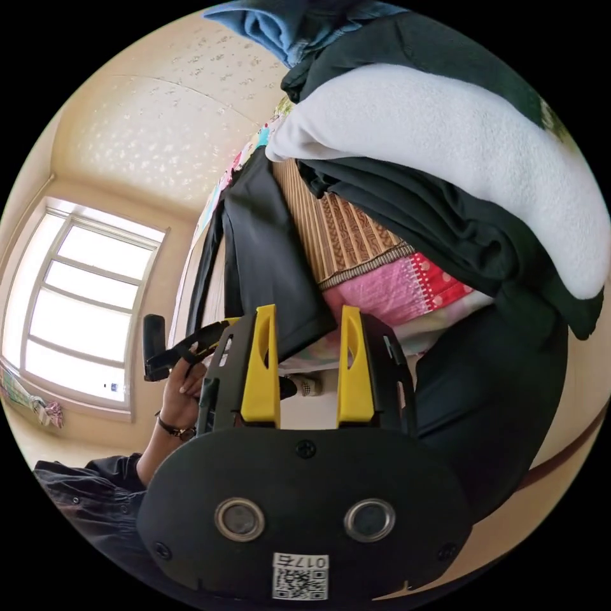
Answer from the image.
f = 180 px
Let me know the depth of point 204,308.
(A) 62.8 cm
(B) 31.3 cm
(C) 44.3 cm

C

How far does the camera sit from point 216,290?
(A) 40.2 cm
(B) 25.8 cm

A

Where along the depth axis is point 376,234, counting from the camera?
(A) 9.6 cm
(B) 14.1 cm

B

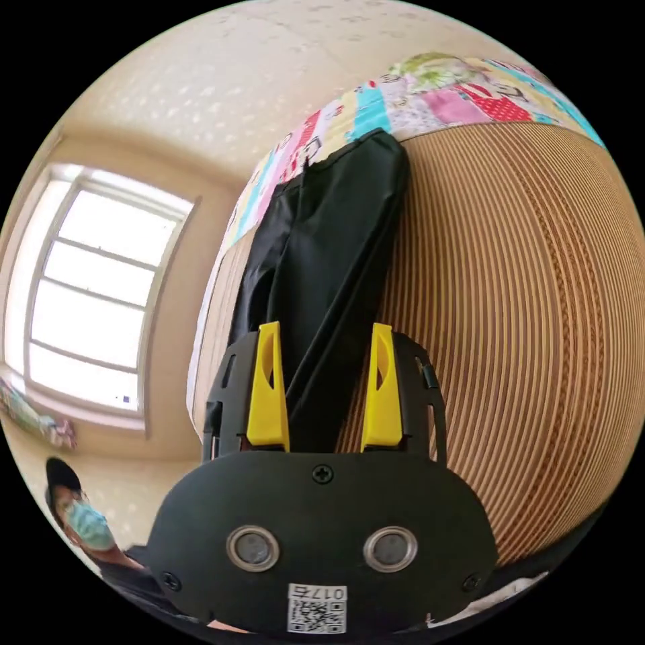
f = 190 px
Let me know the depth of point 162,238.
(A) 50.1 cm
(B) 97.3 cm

B

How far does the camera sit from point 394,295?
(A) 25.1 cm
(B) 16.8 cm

B

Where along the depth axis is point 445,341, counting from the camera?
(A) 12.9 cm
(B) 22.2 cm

A

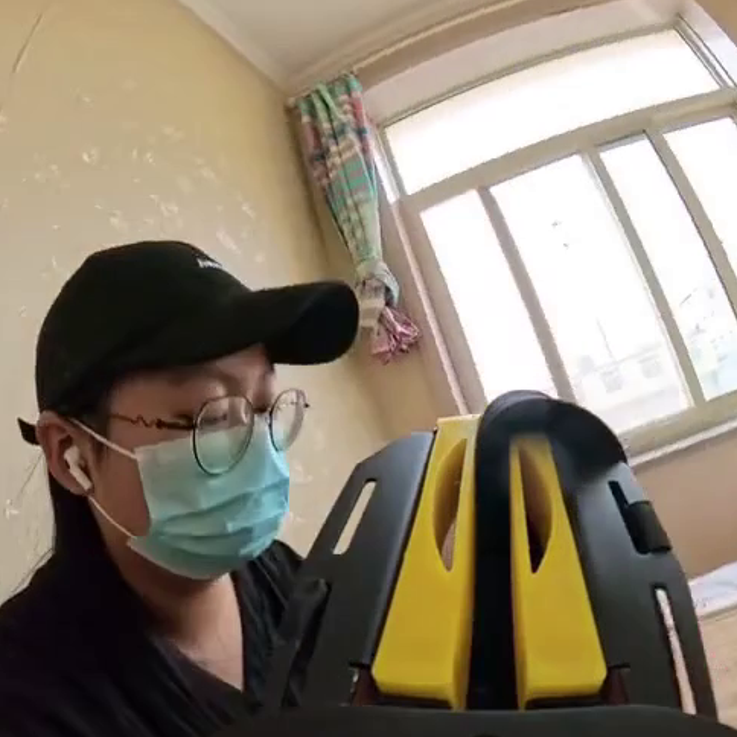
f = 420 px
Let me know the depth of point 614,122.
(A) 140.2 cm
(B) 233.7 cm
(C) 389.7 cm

A

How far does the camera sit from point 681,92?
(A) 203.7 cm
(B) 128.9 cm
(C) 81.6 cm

B

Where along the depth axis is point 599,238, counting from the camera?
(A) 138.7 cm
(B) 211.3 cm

A

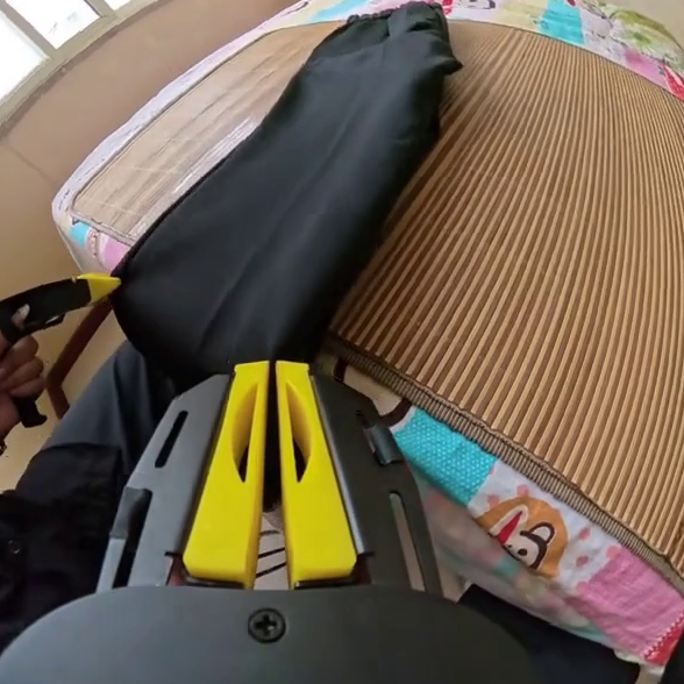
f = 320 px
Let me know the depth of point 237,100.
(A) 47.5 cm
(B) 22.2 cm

A

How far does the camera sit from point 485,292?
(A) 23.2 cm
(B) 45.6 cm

A

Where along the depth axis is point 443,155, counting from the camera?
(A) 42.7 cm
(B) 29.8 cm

B

